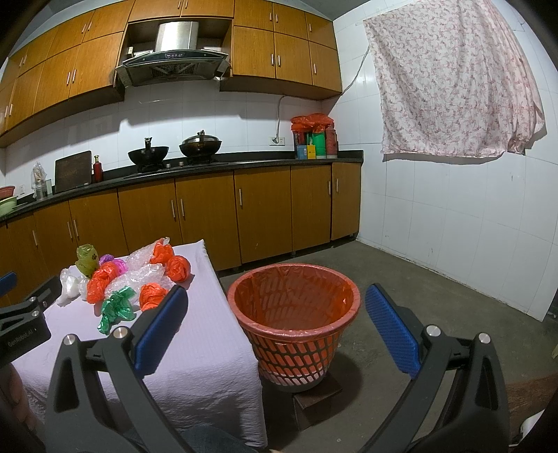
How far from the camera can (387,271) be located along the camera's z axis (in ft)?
4.571

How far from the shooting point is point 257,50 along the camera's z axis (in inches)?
51.44

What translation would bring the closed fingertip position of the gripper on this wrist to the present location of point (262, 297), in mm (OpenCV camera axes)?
(-41, 147, 412)

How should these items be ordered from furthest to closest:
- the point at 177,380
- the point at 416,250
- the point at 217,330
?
the point at 416,250
the point at 217,330
the point at 177,380

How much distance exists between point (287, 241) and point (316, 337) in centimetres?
132.2

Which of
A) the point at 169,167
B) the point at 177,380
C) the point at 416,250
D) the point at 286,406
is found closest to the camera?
the point at 177,380

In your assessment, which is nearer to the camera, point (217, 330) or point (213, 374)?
point (213, 374)

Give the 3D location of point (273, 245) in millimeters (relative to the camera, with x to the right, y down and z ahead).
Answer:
(-29, 132, 1586)

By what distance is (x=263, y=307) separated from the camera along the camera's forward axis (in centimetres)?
54.4

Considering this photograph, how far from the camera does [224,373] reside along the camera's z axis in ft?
0.821

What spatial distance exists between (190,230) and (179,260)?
87.5cm

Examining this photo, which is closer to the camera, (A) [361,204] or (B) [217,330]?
(B) [217,330]

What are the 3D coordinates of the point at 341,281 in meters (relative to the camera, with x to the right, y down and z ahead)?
(0.152, 0.128, 0.483)

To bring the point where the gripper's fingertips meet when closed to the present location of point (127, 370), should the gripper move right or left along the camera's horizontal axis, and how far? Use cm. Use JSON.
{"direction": "left", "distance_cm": 5.3}

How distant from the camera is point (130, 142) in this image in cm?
137.8

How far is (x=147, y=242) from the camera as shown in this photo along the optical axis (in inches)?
45.72

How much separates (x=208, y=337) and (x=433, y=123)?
5.454 feet

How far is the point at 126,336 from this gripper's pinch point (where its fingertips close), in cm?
9.2

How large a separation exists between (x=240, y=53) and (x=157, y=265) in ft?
5.516

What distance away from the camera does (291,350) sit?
0.342 metres

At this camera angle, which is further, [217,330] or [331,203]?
[331,203]

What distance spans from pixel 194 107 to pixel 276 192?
108.1 cm

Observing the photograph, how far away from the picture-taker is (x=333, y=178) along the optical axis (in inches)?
66.02

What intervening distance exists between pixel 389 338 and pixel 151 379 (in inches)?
12.40

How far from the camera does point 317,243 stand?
1776 millimetres

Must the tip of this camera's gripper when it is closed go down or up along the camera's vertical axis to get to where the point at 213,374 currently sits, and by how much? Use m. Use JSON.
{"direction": "down", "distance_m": 0.176}

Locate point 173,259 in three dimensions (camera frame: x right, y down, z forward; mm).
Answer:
(-257, 79, 478)
